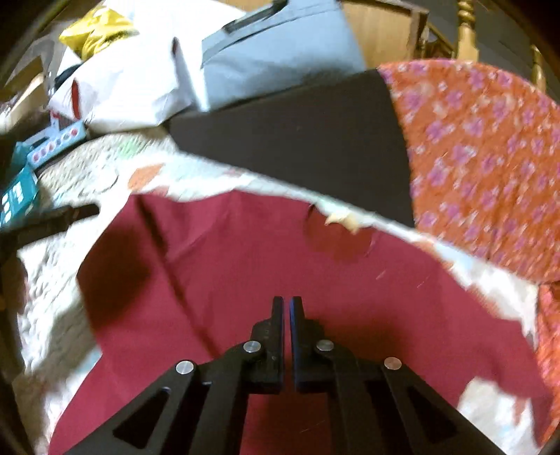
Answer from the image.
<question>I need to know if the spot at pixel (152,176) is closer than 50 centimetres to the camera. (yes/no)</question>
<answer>yes</answer>
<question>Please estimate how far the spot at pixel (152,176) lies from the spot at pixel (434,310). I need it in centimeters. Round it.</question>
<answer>around 52 centimetres</answer>
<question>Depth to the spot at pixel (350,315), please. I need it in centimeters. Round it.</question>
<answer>around 20 centimetres</answer>
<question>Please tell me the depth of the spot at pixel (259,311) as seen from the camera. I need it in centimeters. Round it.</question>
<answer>around 20 centimetres</answer>
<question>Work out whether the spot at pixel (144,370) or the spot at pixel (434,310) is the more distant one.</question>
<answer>the spot at pixel (434,310)</answer>
